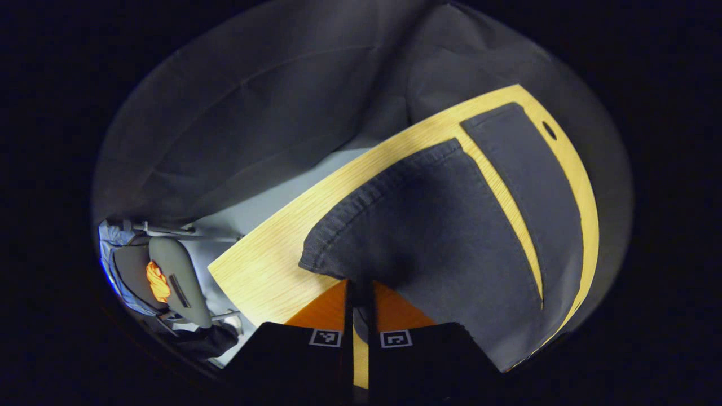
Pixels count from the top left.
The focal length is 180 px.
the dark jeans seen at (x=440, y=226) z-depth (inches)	6
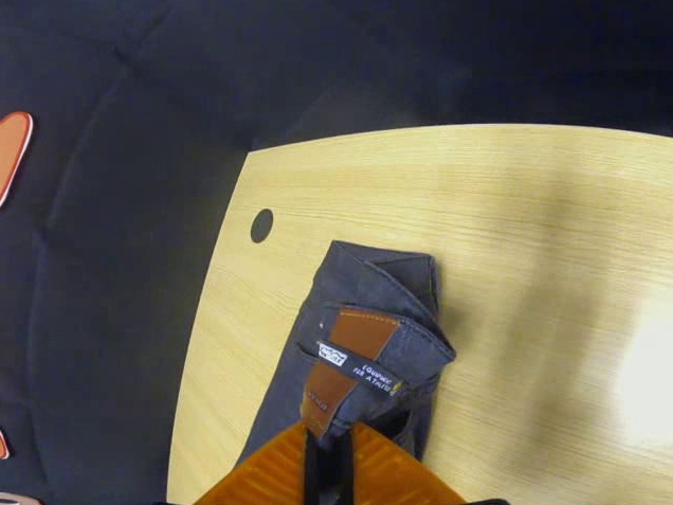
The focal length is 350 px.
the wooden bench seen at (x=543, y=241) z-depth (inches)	9
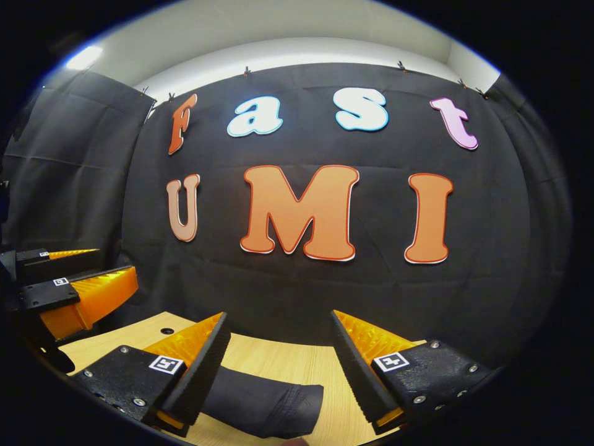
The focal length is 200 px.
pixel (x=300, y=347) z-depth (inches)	23
